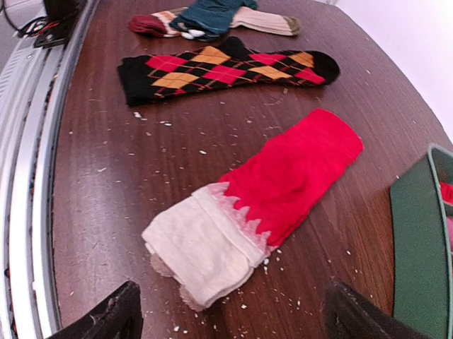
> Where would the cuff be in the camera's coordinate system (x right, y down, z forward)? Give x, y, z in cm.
(-2.1, 5.8, 17.5)
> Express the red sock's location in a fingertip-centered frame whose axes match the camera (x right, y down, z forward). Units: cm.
(6.5, -4.9, 13.8)
